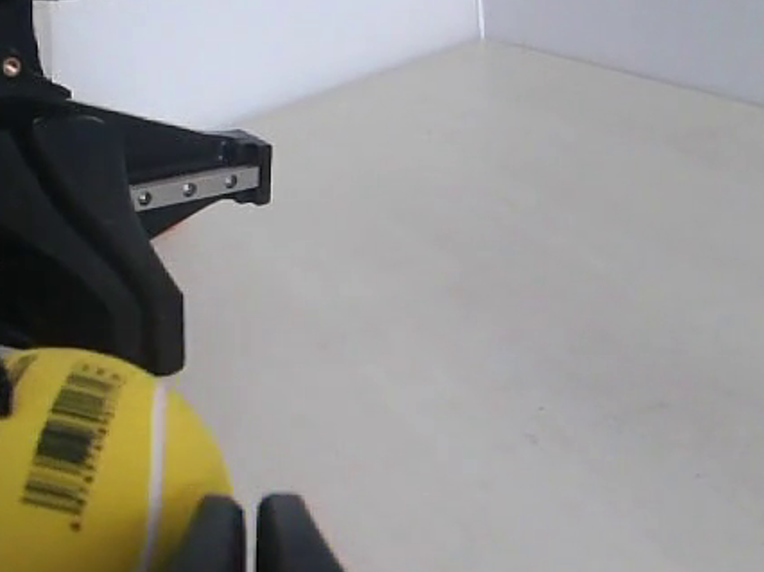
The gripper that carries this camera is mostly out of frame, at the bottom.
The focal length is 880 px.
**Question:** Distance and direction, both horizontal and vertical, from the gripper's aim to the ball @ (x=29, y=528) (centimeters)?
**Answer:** left by 2.7; up by 1.1

